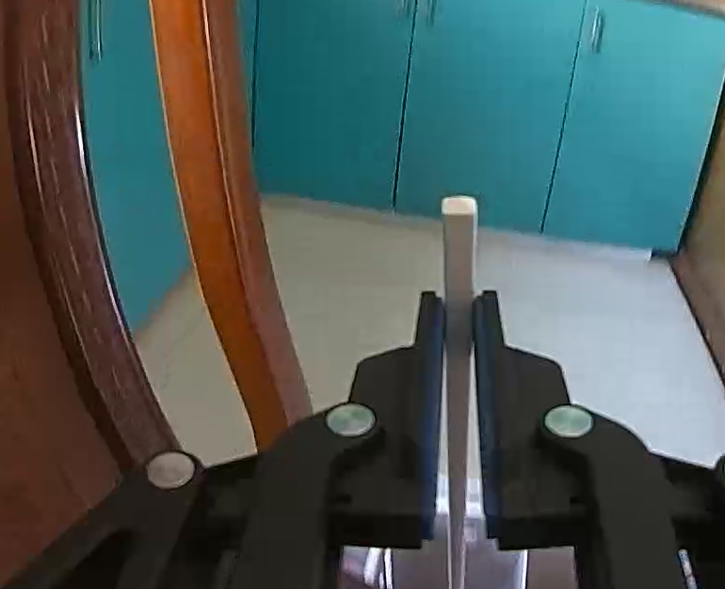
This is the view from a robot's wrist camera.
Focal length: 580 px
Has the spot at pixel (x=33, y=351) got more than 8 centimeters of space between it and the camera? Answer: yes
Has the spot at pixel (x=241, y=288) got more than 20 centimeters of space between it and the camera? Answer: yes
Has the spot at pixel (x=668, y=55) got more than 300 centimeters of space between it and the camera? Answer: no
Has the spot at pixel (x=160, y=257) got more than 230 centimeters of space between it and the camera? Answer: no
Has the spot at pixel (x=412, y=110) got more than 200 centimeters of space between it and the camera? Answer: no
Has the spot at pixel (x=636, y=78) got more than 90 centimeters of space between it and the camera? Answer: yes
